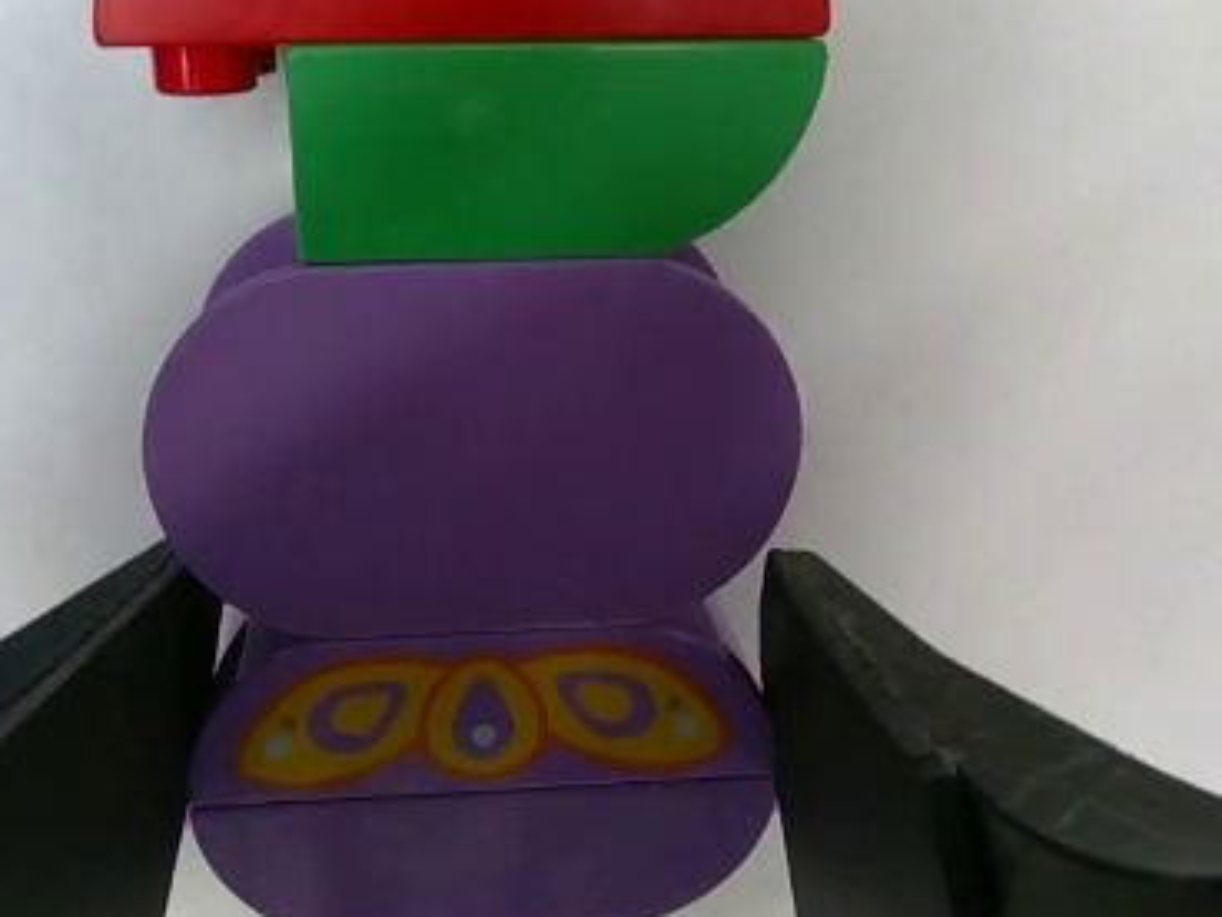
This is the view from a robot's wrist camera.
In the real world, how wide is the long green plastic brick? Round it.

2 cm

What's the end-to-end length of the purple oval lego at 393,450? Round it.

6 cm

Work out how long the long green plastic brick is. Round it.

4 cm

